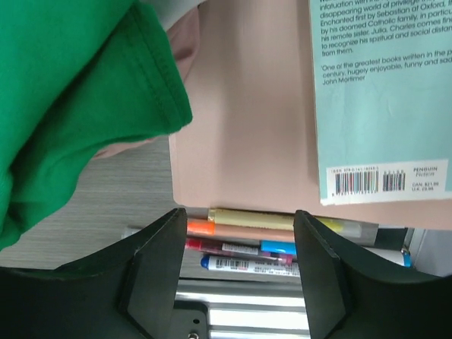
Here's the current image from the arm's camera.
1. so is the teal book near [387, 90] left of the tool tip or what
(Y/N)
N
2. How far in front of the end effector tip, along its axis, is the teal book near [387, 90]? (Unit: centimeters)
6.0
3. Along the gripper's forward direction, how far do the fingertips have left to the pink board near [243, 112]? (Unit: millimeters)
84
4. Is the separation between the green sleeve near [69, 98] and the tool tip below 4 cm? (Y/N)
N
